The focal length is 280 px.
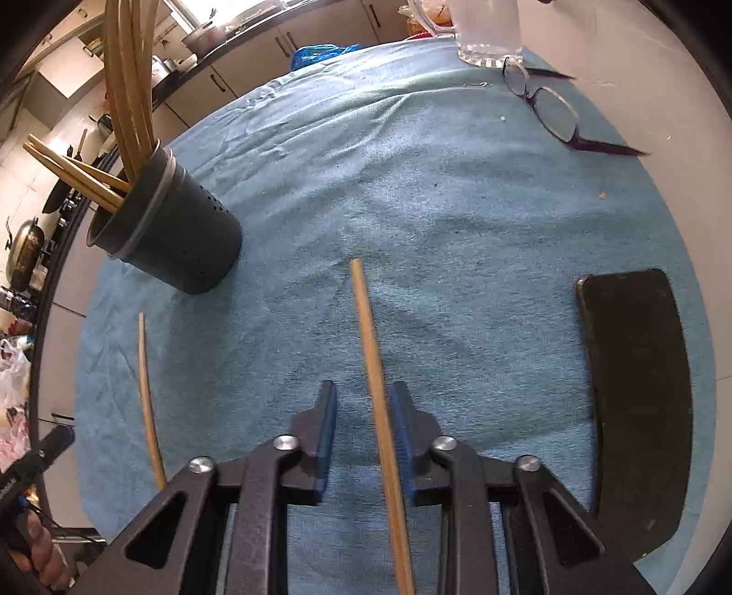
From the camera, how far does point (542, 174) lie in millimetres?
137

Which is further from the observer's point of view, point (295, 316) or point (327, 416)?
point (295, 316)

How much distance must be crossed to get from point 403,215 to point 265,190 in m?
0.125

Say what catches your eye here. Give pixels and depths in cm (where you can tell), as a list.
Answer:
- glass mug (484, 32)
- dark grey holder (182, 238): 14.7 cm
- black phone (636, 389)

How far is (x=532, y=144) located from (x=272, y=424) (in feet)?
0.823

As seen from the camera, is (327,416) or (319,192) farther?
(319,192)

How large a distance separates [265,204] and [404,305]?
0.142 metres

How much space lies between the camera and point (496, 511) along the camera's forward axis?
3.74 inches

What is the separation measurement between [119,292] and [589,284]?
1.468 feet

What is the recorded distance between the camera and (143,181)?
0.345 feet

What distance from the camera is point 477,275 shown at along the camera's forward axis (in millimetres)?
134

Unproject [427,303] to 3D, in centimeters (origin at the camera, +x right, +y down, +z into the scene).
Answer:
(3.3, -0.7, 13.8)

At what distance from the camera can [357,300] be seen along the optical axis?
5.87 inches

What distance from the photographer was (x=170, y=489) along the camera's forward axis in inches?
2.04

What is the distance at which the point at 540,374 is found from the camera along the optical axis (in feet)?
0.358

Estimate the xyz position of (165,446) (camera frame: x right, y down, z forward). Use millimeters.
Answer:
(-153, 101, 163)

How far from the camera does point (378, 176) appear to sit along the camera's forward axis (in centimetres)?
17.4

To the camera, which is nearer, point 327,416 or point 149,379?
point 327,416
